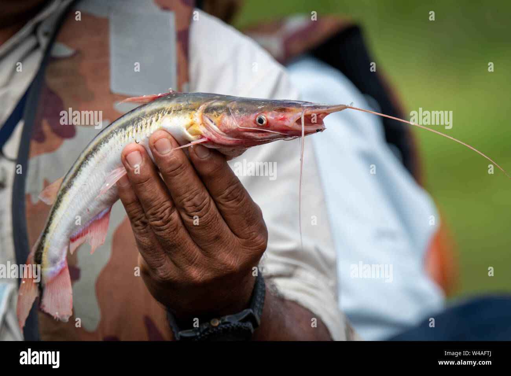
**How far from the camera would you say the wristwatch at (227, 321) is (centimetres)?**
47.3 centimetres

